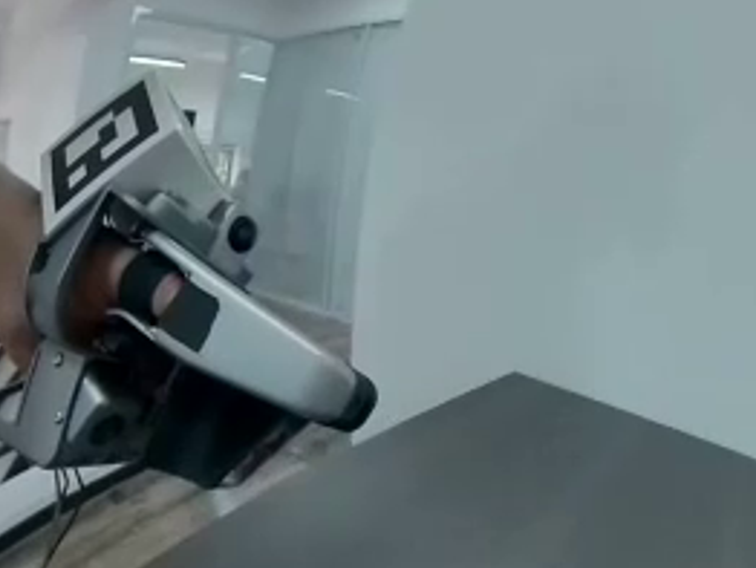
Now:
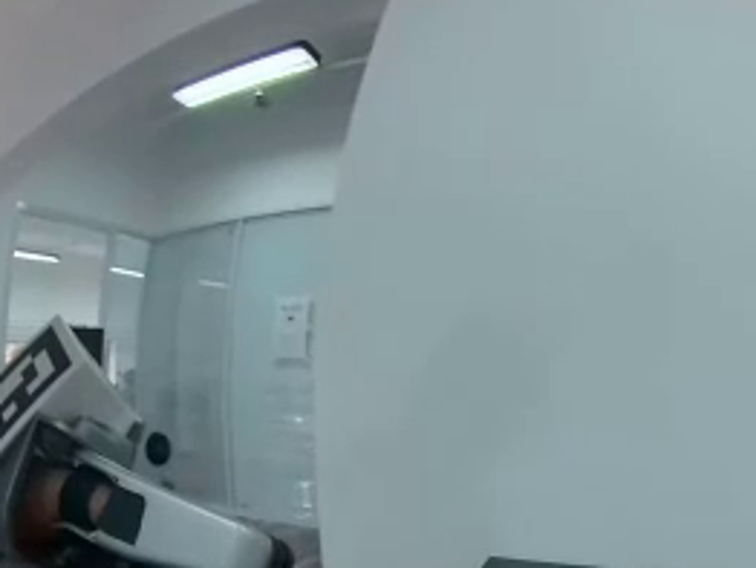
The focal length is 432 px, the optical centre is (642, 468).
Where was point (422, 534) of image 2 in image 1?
[450, 333]
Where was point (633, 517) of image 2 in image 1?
[688, 363]
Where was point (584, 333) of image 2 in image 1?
[678, 119]
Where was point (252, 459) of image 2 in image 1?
[349, 264]
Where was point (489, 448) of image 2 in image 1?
[537, 243]
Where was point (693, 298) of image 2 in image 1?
out of view
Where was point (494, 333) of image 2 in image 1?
[569, 106]
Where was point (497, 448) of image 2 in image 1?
[547, 244]
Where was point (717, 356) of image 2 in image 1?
out of view
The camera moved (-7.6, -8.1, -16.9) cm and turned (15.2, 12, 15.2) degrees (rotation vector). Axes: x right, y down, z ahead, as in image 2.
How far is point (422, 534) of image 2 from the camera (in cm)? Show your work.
Same point in image 1: (450, 333)
Lens distortion: too large to triangulate
Depth ≈ 86.9 cm
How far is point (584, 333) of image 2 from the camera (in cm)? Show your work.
Same point in image 1: (678, 119)
Lens distortion: too large to triangulate
Depth ≈ 81.6 cm
